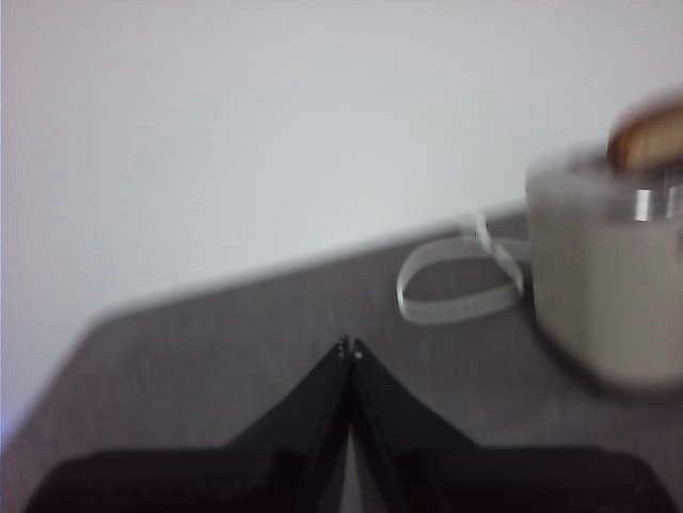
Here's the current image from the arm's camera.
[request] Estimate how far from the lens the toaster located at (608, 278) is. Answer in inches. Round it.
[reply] 14 inches
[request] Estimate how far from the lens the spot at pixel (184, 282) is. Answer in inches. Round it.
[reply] 30 inches
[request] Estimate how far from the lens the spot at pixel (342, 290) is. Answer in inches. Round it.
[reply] 26 inches
